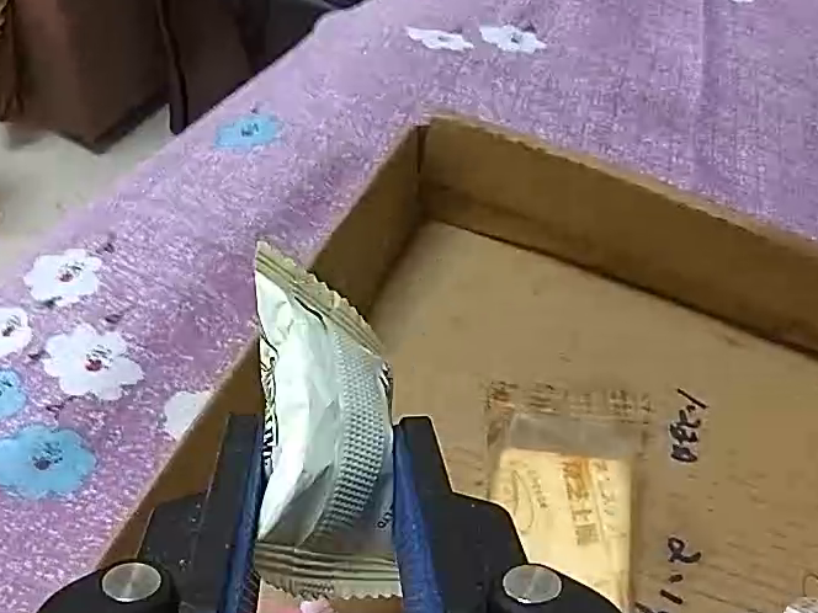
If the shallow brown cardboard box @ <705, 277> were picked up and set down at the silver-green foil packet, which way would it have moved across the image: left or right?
Left.

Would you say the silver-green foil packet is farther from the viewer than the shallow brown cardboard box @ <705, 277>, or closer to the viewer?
Closer.

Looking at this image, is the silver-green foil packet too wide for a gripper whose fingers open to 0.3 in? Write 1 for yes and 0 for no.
1

